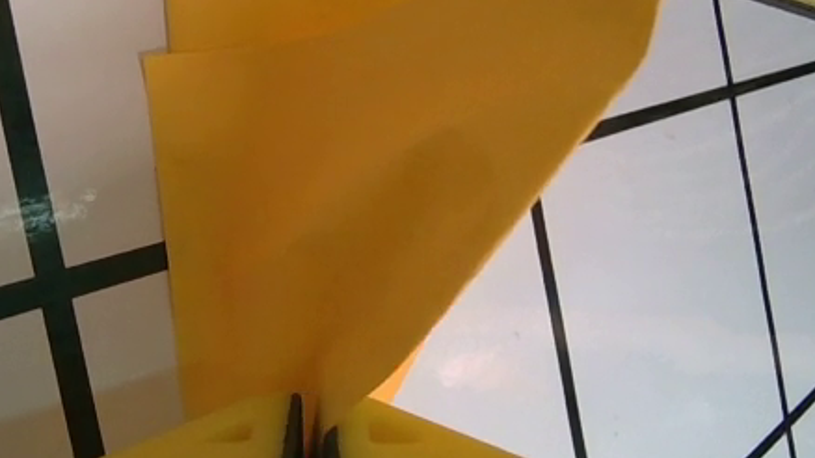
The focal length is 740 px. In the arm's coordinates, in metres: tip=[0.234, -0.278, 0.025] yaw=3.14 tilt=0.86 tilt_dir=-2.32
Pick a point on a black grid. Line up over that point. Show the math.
Black grid: pixel (54, 285)
Spot straight below the gripper: (236, 406)
Gap right in the image ≈ -0.027 m
Gap up in the image ≈ 0.018 m
Image right, in the arm's axes = (cos(yaw), sin(yaw)) = (cos(3.14), sin(3.14)) = (-1.000, 0.002)
Image up, in the arm's axes = (-sin(yaw), cos(yaw)) = (-0.002, -1.000)
Move = gap right × image right + gap up × image up = -0.027 × (-1.000, 0.002) + 0.018 × (-0.002, -1.000) = (0.027, -0.018) m
Target = tip + move = (0.234, -0.278) + (0.027, -0.018) = (0.261, -0.296) m
Length of the move = √(0.027² + (-0.018)²) = 0.032 m
Lined up to begin with (within 0.02 m)? 0.032 ≥ 0.02, so no
